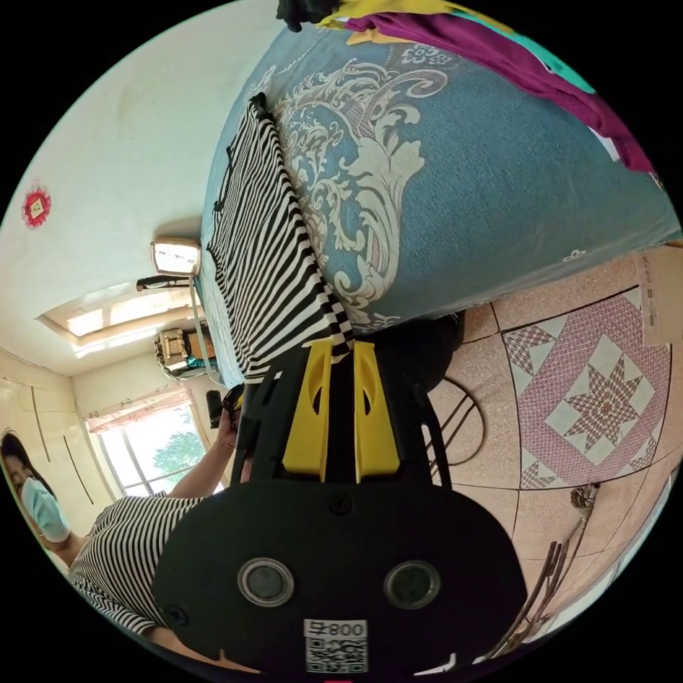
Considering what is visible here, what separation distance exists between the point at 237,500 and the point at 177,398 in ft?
13.48

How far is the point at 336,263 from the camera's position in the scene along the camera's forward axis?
0.18 metres

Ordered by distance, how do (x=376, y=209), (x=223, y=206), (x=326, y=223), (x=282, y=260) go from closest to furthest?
(x=376, y=209) → (x=326, y=223) → (x=282, y=260) → (x=223, y=206)

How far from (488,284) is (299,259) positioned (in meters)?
0.20

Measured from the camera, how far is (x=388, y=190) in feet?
0.41

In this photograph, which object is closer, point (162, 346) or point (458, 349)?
point (458, 349)

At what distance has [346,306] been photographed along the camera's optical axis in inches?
8.11

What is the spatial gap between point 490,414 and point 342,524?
30.90 inches

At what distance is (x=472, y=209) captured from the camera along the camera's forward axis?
94 mm

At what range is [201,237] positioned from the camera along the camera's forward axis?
1040 mm

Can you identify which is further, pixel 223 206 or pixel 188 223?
pixel 188 223

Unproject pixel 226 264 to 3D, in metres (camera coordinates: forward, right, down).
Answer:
(0.583, -0.380, -0.258)

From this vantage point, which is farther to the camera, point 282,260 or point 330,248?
point 282,260

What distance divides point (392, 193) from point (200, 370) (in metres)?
3.46

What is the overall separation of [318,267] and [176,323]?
3.13m

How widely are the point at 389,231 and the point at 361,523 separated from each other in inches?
6.40

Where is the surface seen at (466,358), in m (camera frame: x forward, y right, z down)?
(0.624, 0.430, 0.055)

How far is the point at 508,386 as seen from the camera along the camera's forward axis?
1.698ft

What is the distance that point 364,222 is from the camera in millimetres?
148

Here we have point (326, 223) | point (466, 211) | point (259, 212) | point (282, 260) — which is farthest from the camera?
point (259, 212)

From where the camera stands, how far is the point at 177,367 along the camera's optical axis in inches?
94.13

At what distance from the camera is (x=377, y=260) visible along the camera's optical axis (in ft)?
0.50

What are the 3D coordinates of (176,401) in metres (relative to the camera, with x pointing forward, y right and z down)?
(2.775, -2.928, 1.042)
